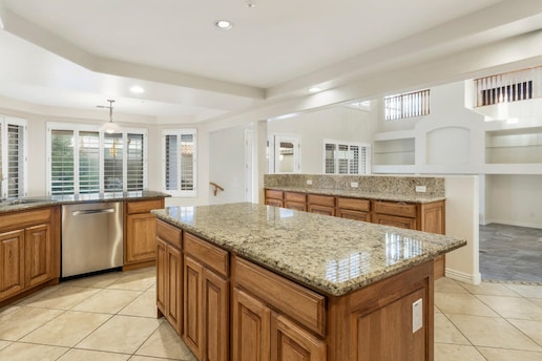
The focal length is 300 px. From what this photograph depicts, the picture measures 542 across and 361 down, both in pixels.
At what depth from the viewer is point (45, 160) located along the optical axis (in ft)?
18.1

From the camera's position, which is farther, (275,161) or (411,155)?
(411,155)

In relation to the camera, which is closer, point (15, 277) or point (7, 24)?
point (7, 24)

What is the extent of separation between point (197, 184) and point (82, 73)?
12.9 ft

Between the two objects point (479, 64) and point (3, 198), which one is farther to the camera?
point (3, 198)

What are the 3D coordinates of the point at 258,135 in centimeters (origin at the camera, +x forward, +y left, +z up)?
(505, 21, 77)

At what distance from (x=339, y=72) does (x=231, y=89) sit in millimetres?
1526

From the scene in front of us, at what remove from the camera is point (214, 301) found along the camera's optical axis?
1.65 meters

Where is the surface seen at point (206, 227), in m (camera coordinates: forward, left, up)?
(1.82, 0.40, -0.28)

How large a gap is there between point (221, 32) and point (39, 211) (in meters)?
2.57

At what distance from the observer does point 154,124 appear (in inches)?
260

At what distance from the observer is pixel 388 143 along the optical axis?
10089 millimetres

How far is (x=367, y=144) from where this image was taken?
972cm

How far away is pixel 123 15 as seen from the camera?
87.1 inches

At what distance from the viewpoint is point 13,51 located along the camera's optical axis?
2.41 m

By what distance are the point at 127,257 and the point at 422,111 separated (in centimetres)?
911

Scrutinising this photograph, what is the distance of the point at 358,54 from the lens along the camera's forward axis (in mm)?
3014

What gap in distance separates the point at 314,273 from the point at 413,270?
532 mm

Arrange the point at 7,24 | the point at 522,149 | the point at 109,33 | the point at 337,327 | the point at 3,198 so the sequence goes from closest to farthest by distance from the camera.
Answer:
the point at 337,327
the point at 7,24
the point at 109,33
the point at 3,198
the point at 522,149

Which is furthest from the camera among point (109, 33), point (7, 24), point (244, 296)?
point (109, 33)

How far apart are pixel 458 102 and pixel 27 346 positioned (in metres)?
9.02

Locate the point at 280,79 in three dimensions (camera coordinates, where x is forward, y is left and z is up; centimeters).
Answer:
(388, -13, 135)

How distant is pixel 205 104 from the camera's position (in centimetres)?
460
